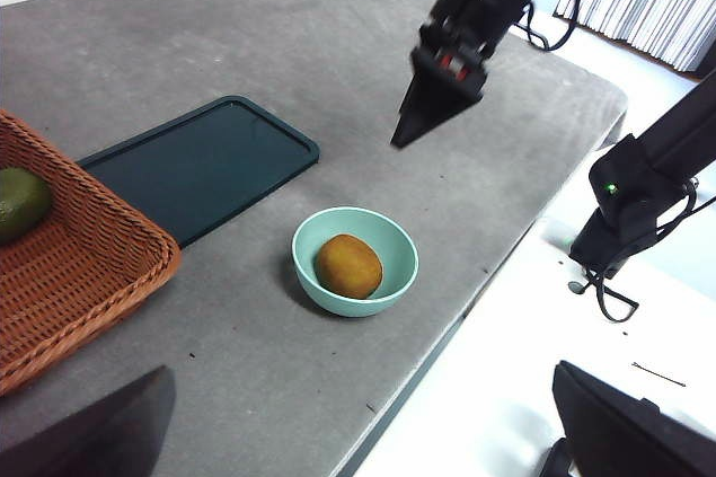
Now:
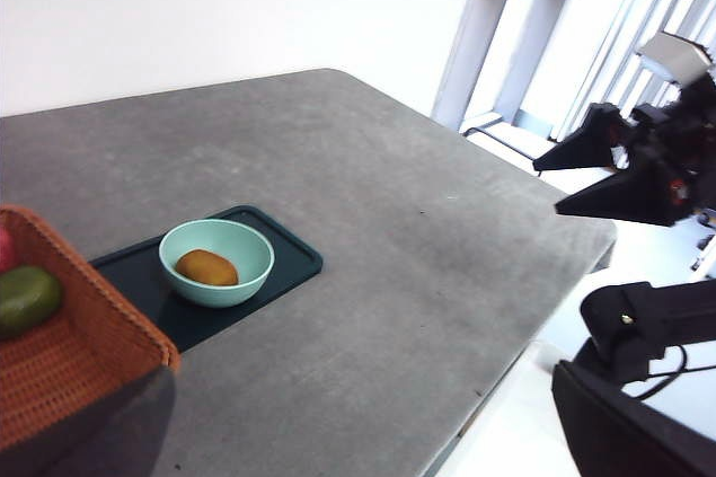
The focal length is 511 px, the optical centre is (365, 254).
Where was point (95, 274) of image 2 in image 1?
[83, 174]
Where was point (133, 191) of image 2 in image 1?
[112, 87]
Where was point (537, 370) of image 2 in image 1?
[545, 244]
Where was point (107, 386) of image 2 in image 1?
[112, 283]
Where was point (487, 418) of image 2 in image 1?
[495, 294]
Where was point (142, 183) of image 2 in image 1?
[120, 78]
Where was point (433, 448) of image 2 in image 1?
[442, 324]
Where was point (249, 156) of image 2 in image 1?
[231, 42]
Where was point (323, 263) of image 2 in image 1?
[319, 152]
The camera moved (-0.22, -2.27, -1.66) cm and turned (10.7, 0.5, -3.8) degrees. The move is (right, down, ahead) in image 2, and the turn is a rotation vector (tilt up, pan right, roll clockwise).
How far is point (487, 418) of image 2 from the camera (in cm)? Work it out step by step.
Match in image 1: (495, 294)
Lens distortion: small
Without the rotation = (495, 294) rotated by (-10.7, -0.5, 3.8) degrees = (488, 401)
Shift in y = 401 - 418 = -17 px
Pixels from centre = 401 - 254 = 147 px
Depth = (focal length * move down - pixels from centre * move ahead) / shift = (511 * (-2.27) - 147 * (-1.66)) / (-17) = (-1159.97 - (-244.02)) / (-17) = -915.95 / (-17) = 53.9 cm
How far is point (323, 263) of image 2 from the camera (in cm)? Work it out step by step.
Match in image 1: (319, 152)
Lens distortion: small
Without the rotation = (319, 152) rotated by (-10.7, -0.5, 3.8) degrees = (319, 246)
Shift in y = 246 - 263 = -17 px
Pixels from centre = 246 - 254 = -8 px
Depth = (focal length * move down - pixels from centre * move ahead) / shift = (511 * (-2.27) - (-8) * (-1.66)) / (-17) = (-1159.97 - 13.28) / (-17) = -1173.25 / (-17) = 69.0 cm
